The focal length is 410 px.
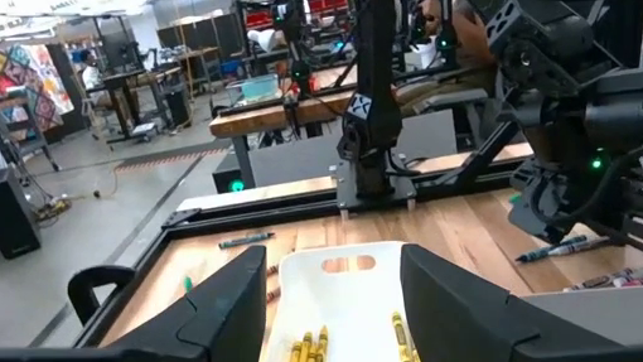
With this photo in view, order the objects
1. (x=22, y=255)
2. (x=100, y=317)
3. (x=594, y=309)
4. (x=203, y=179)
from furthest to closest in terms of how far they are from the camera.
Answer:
(x=203, y=179) → (x=22, y=255) → (x=100, y=317) → (x=594, y=309)

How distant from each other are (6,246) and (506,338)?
3827 millimetres

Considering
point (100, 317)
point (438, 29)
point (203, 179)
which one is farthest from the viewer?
point (203, 179)

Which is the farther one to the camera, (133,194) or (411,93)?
(133,194)

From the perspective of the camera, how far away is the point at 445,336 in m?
0.081

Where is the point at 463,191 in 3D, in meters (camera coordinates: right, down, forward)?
(0.225, 0.017, 0.664)

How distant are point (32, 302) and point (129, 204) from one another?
4.425ft

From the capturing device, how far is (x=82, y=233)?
313.5 cm

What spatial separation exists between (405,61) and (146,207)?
2.442 meters

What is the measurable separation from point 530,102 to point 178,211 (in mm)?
625

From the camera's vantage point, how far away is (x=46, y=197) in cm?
379.8

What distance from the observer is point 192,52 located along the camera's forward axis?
17.789 feet

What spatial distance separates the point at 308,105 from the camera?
65.84 inches

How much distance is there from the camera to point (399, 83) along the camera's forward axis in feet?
5.980

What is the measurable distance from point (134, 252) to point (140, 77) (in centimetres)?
355.4

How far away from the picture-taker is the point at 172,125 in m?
5.806

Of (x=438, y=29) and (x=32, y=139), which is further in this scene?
(x=32, y=139)

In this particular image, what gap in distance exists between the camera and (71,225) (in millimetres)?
3362

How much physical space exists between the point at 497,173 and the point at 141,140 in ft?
18.928

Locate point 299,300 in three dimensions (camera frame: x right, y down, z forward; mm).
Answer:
(-24, 128, 431)

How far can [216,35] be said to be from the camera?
5.515 meters

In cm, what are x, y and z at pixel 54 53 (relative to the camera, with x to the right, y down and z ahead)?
(-350.4, -167.5, 519.9)

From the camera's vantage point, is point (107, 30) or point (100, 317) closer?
point (100, 317)
